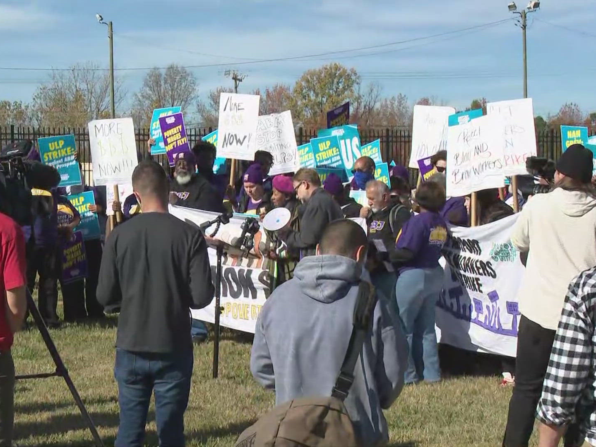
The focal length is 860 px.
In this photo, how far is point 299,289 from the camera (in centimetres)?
345

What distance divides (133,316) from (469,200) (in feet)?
18.6

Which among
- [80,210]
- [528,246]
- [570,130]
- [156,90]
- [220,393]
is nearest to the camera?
[528,246]

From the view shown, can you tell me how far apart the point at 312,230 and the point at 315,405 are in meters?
4.89

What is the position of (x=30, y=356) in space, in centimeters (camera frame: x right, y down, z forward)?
(-288, 143, 940)

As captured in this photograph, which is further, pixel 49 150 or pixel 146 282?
pixel 49 150

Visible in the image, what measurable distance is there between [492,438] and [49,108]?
50.0 metres

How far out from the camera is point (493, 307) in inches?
322

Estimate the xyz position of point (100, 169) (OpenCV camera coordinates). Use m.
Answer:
(-2.86, -0.78, 12.59)

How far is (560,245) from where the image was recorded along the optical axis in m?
4.90

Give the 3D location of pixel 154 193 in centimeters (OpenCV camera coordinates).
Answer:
(-81, -17, 491)

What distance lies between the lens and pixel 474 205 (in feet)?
28.8

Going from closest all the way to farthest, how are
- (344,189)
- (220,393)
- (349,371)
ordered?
(349,371)
(220,393)
(344,189)

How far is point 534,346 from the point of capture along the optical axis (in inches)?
191

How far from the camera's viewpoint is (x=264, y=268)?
9.35 m

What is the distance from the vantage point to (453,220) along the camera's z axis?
9.32 m

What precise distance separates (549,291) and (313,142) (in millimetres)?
9660

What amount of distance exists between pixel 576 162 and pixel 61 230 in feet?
25.3

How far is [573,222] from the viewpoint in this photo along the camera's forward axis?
488 centimetres

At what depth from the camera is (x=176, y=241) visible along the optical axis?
4772 millimetres

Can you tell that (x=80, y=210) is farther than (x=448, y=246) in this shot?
Yes

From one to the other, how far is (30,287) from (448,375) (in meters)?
5.47

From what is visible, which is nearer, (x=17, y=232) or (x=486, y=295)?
(x=17, y=232)
